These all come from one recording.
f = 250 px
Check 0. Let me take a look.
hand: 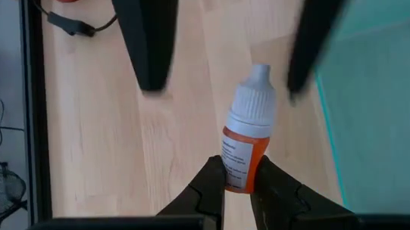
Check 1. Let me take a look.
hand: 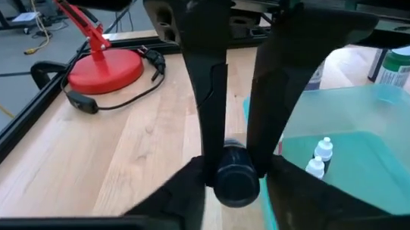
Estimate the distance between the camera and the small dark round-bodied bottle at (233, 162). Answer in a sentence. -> The depth is 9.8 cm.
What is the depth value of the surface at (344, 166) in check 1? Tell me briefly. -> Around 27.5 cm.
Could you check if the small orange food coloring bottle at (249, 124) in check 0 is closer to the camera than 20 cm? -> yes
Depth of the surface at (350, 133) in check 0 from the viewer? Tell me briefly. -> Around 20.4 cm.
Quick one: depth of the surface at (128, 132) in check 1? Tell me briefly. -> About 36.3 cm from the camera.
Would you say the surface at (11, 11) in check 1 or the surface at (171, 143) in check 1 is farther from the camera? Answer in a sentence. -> I think the surface at (11, 11) in check 1.
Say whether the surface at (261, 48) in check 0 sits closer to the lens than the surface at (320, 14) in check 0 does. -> no
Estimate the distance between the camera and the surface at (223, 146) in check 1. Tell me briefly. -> Depth: 10.2 cm.
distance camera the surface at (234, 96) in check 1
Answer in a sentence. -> The depth is 40.8 cm.
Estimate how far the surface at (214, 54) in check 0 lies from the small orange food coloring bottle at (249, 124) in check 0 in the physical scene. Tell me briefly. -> Straight line: 18.3 cm.
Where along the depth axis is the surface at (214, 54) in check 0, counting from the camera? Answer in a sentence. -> The depth is 25.8 cm.
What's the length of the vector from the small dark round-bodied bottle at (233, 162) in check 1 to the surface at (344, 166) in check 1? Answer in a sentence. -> The distance is about 23.5 cm.
